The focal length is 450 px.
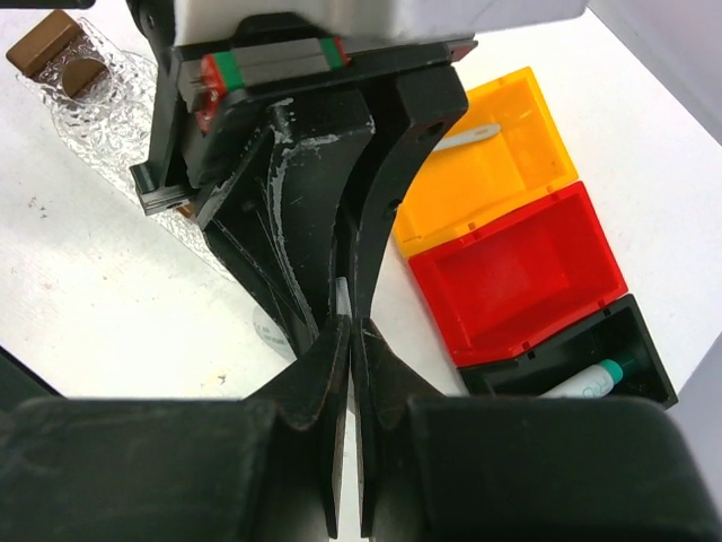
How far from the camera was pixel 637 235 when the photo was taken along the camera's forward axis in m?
0.523

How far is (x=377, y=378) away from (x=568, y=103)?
53.3 cm

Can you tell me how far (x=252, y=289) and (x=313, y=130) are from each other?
3.71 inches

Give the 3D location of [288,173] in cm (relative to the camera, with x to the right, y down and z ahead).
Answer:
(-1.5, -2.0, 9.3)

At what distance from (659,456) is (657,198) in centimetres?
61.0

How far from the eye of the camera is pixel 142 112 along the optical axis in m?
0.434

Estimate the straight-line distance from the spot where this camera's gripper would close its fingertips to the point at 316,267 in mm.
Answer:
28

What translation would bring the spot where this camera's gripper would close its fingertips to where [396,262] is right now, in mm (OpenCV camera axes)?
(43, -26, 325)

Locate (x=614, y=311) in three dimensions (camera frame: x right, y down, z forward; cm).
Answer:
(24.6, 4.0, 42.5)

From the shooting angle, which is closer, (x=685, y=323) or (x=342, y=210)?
(x=342, y=210)

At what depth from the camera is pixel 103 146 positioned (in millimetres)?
428

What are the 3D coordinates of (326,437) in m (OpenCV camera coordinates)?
(-0.005, 0.029, 0.075)

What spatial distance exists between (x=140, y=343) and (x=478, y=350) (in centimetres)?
33.0

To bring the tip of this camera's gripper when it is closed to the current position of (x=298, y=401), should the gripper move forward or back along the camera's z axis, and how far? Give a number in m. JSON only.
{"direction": "back", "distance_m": 0.073}

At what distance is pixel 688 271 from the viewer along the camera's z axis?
533 mm

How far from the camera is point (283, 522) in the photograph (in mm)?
54

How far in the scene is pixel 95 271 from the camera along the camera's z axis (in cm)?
42.7

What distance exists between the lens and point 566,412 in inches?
1.31

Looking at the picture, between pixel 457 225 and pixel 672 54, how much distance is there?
39.7 centimetres

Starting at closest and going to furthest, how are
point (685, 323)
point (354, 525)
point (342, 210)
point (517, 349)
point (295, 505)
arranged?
1. point (295, 505)
2. point (342, 210)
3. point (517, 349)
4. point (354, 525)
5. point (685, 323)

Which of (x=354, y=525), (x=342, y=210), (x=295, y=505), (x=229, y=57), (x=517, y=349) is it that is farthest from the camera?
(x=354, y=525)

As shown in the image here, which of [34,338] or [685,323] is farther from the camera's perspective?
[685,323]

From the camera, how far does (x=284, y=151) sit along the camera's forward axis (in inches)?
3.45

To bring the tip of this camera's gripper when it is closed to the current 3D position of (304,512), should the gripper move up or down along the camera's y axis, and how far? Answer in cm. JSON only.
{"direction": "down", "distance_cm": 1.7}

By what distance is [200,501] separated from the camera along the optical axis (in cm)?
2.9

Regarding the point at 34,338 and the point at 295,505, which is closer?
the point at 295,505

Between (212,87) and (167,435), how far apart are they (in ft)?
0.223
